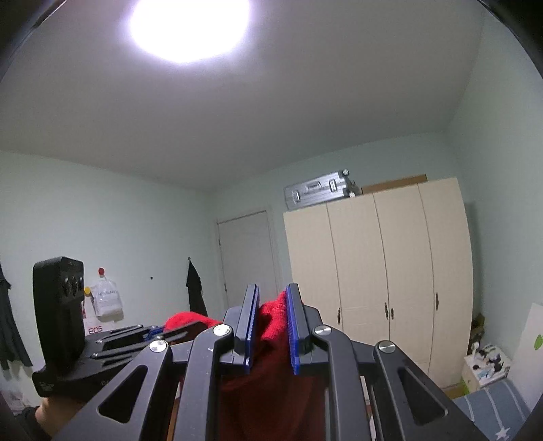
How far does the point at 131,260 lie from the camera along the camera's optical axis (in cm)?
176.7

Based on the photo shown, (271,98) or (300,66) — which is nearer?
(300,66)

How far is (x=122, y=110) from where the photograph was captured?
1050mm

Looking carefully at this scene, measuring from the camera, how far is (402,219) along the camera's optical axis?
1424 mm

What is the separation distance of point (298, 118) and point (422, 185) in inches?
47.37

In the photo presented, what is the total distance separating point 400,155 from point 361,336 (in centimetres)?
190.2

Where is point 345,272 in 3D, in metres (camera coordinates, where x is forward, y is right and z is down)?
(1.605, 0.596, 0.288)

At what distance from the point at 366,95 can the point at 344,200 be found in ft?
3.055

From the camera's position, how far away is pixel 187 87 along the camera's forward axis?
108.4cm

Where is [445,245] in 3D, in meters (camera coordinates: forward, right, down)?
(1.231, 1.368, 0.068)

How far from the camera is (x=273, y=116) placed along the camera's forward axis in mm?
1589

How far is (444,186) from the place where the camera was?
4.090 feet

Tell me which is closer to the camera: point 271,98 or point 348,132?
point 271,98

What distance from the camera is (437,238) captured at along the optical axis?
127.0 centimetres

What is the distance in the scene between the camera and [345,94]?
1.304 m

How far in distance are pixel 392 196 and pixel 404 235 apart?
1.064ft

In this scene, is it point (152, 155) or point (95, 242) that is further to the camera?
point (152, 155)
